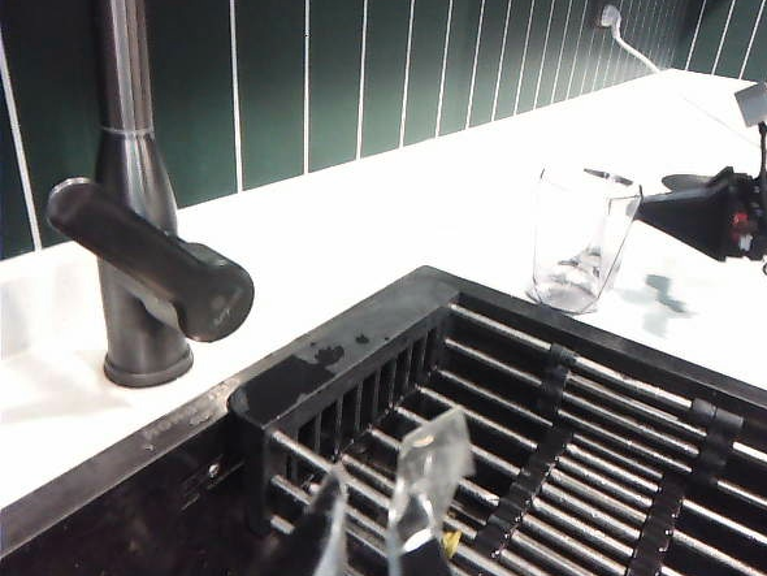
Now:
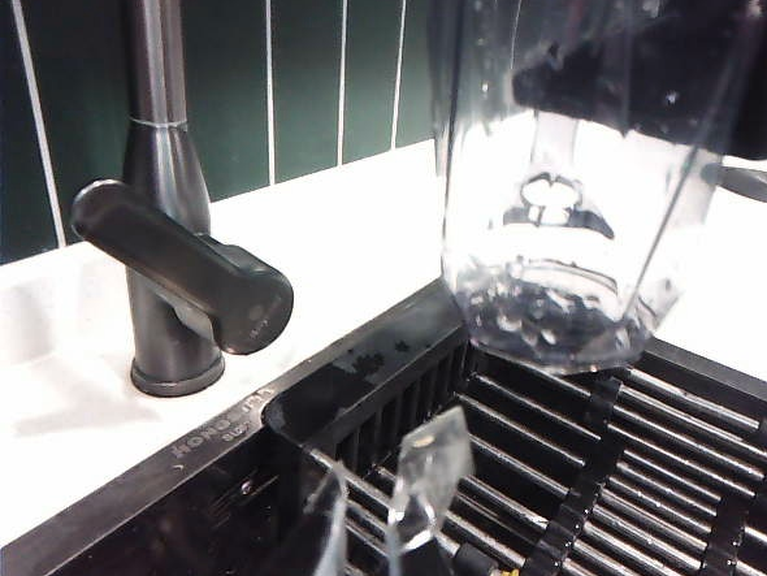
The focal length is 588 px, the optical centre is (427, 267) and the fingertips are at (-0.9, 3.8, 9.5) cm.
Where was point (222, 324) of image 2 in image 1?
[187, 313]
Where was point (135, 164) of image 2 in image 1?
[106, 168]
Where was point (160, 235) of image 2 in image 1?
[128, 230]
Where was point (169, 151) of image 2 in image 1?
[137, 156]
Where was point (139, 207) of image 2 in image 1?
[109, 204]
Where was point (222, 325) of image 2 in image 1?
[187, 314]
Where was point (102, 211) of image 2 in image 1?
[75, 207]
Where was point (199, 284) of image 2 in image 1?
[164, 274]
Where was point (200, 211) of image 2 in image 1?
[167, 210]
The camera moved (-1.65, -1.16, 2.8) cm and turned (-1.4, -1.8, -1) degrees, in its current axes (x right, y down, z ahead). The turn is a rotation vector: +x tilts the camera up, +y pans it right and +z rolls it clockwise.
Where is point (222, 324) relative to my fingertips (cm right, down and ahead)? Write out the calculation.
Match in image 1: (187, 313)
Lens distortion: small
Without the rotation = (187, 313) rotated by (1.4, 1.8, 1) degrees = (208, 294)
Disparity in y = 294 - 324 = -30 px
Pixels from centre = 294 - 267 = 27 px
Depth = (focal length * move down - pixels from centre * move ahead) / disparity = (588 * (-1.16) - 27 * 2.8) / (-30) = (-682.08 - 75.6) / (-30) = -757.68 / (-30) = 25.3 cm
Right of the camera = (x - centre x) * depth / focal length = (222 - 427) * 25.3 / 588 = -8.8 cm
Down from the camera = (y - centre y) * depth / focal length = (324 - 267) * 25.3 / 588 = 2.5 cm
From the fingertips = (right, down, depth) - fingertips = (-8.8, 2.5, 25.3) - (-0.9, 3.8, 9.5) = (-7.9, -1.3, 15.8) cm
Between the fingers? no
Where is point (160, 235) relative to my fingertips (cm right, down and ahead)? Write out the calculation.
Match in image 1: (128, 230)
Lens distortion: small
Without the rotation = (128, 230) rotated by (1.4, 1.8, 1) degrees = (151, 211)
Disparity in y = 211 - 235 = -24 px
Pixels from centre = 211 - 267 = -56 px
Depth = (focal length * move down - pixels from centre * move ahead) / disparity = (588 * (-1.16) - (-56) * 2.8) / (-24) = (-682.08 - (-156.8)) / (-24) = -525.28 / (-24) = 21.9 cm
Right of the camera = (x - centre x) * depth / focal length = (160 - 427) * 21.9 / 588 = -9.9 cm
Down from the camera = (y - centre y) * depth / focal length = (235 - 267) * 21.9 / 588 = -1.2 cm
From the fingertips = (right, down, depth) - fingertips = (-9.9, -1.2, 21.9) - (-0.9, 3.8, 9.5) = (-9.0, -5.0, 12.4) cm
Between the fingers? no
